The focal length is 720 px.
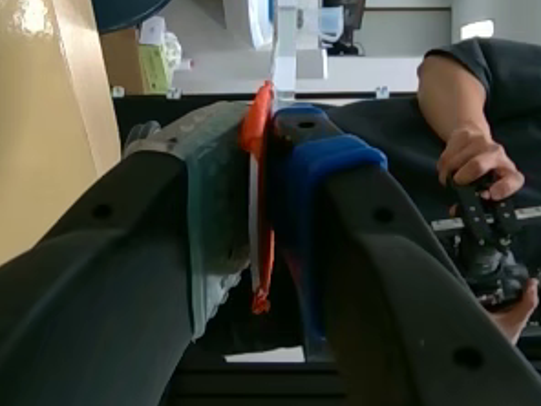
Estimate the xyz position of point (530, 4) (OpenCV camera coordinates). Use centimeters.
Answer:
(103.0, -78.0, 268.8)

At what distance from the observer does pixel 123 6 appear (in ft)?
1.95

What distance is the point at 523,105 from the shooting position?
0.96 m

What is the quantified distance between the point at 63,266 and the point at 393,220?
0.04 m

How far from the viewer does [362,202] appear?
96 millimetres

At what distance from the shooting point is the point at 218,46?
8.302 ft

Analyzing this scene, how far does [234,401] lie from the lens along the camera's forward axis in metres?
0.86

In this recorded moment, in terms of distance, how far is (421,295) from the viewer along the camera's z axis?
0.07 m

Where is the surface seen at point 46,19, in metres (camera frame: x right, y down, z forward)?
(-0.059, -0.049, 0.189)

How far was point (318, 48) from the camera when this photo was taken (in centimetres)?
243.1

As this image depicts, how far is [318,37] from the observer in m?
2.55

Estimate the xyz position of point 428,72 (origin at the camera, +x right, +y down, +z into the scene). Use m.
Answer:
(0.219, -0.181, 0.968)

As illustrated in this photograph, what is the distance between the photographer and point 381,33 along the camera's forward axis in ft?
10.40

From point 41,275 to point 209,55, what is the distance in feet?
8.29
